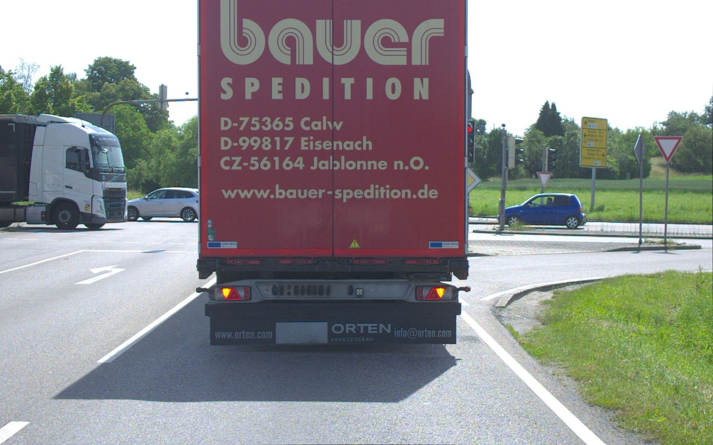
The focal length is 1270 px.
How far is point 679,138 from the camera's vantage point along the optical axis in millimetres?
35782

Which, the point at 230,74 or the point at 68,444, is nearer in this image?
the point at 68,444

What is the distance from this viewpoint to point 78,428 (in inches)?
326

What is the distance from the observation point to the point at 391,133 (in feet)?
39.5

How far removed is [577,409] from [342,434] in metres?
1.96

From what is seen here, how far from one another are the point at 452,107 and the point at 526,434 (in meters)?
4.35

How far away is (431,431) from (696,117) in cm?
2911

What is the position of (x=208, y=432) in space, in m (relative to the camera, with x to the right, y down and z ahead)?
(-0.94, 1.39, 8.26)

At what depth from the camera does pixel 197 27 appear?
11.9 metres

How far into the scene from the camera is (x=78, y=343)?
12.8 m

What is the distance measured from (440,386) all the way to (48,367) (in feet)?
11.3

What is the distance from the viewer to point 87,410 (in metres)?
8.91

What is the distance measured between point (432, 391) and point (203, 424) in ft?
7.37

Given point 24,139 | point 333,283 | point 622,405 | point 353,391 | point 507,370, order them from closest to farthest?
point 622,405
point 353,391
point 507,370
point 333,283
point 24,139

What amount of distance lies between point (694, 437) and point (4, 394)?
5055 millimetres

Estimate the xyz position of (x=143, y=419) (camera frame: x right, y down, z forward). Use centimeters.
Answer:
(-146, 139, 879)

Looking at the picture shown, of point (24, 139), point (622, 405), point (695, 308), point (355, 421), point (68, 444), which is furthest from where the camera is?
point (24, 139)

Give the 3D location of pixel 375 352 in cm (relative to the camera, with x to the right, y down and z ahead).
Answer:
(20, 130, 1233)

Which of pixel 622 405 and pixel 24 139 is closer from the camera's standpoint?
pixel 622 405

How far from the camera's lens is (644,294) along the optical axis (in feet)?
69.3

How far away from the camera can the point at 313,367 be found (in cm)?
1144

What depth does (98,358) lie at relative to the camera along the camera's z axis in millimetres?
11605

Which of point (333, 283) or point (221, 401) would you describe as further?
point (333, 283)
